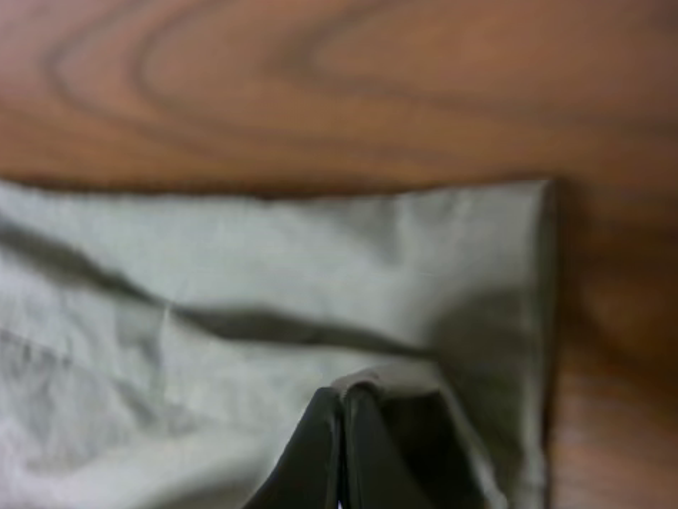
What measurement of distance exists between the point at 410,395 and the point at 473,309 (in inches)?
1.30

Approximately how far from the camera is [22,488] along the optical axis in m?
0.217

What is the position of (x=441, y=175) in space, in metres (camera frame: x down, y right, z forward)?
(-0.026, 0.034, 0.153)

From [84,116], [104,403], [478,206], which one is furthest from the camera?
[84,116]

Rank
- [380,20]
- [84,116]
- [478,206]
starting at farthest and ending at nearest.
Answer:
[84,116], [380,20], [478,206]

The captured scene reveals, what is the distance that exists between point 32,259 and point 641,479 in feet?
0.912

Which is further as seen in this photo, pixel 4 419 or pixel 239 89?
pixel 4 419

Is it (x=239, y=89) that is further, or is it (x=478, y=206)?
(x=239, y=89)

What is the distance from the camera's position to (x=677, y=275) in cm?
11.8

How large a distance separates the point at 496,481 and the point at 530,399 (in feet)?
0.084

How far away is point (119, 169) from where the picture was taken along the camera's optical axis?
240 millimetres

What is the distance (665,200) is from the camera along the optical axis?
121 mm

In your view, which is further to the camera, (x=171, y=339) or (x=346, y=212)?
(x=171, y=339)

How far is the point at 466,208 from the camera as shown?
14.3 cm

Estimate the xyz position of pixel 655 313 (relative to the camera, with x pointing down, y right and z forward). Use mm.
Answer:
(15, 83, 119)

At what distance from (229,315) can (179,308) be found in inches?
1.08

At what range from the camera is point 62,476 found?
206mm

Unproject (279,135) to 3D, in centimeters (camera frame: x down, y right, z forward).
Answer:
(-4.9, -2.4, 19.0)

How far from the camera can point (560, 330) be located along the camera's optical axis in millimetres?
130

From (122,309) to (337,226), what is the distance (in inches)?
4.45

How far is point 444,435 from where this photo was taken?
13.8cm

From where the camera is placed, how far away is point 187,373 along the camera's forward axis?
183 mm

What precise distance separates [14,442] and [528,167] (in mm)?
258
